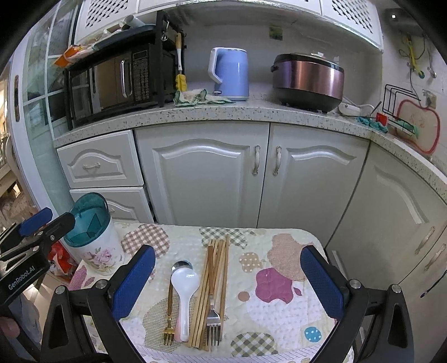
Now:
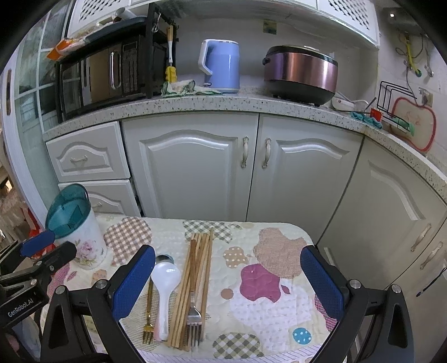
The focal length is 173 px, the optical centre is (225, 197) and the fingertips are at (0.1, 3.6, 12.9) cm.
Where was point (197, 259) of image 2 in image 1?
[214, 265]
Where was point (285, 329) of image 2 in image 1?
[297, 328]
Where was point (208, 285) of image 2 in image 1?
[226, 288]
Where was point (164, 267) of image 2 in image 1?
[183, 273]
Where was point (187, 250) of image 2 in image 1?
[205, 256]
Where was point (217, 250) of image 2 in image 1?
[233, 256]
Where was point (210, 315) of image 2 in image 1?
[228, 317]
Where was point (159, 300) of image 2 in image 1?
[180, 304]
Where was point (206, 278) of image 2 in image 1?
[224, 282]
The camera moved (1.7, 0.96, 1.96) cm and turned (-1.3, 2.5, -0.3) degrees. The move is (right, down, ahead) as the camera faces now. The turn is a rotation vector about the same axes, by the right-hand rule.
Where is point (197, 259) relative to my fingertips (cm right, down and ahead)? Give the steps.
Same point in image 1: (214, 265)
Lens distortion: small
Corrected for the turn = (214, 265) rotated by (1.3, -2.5, 0.3) degrees = (206, 261)
Shift in x = 206 - 197 = 9 px, too small to triangulate
Depth ≈ 30.9 cm
Right of the camera ≈ -5.3 cm
Down from the camera ≈ 11.8 cm
From the fingertips = (right, down, depth) - fingertips = (-5.3, 11.8, 30.9) - (0.1, 3.6, 12.9) = (-5.4, 8.2, 18.0) cm
Between the fingers? no
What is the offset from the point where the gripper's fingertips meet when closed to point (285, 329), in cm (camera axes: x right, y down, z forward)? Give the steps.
Same point in image 1: (297, 328)
Lens distortion: too large to triangulate
Depth ≈ 20.0 cm
Right of the camera ≈ 9.4 cm
Down from the camera ≈ 20.7 cm
From the fingertips = (right, down, depth) - fingertips = (9.4, 20.7, 20.0) - (0.1, 3.6, 12.9) = (9.3, 17.1, 7.1) cm
Between the fingers? no
